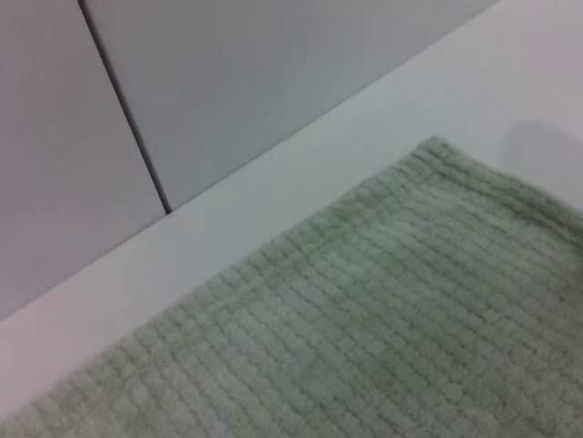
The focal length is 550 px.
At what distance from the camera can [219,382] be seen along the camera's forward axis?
0.263 metres

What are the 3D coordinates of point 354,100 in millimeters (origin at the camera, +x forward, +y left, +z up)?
(417, -52, 90)

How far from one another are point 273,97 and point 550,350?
0.221m

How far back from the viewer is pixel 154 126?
12.48 inches

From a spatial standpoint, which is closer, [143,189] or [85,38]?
[85,38]

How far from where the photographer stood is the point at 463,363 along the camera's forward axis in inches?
9.97

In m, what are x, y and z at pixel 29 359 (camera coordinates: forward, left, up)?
(0.291, 0.133, -0.072)

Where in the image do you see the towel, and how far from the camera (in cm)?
[383,319], 27.5 cm

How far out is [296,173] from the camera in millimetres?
368

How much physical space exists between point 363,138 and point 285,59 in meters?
0.076

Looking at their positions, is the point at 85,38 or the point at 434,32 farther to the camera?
the point at 434,32

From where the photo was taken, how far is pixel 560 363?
24.7 cm

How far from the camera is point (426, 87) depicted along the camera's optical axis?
41.5 centimetres

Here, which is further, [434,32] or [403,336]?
[434,32]

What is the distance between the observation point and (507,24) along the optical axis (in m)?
0.461

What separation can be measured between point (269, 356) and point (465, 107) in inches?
9.12

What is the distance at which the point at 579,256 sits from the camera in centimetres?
28.7

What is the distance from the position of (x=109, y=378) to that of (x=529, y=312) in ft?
0.670
